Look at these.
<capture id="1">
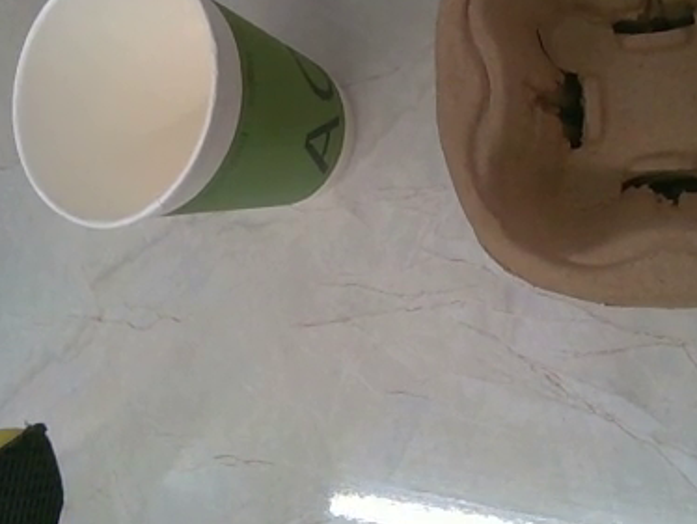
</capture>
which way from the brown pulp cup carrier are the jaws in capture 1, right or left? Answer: left
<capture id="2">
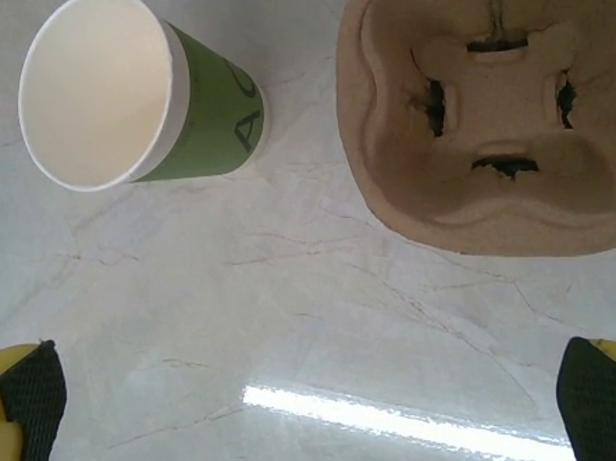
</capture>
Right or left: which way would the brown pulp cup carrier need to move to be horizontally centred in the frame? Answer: left
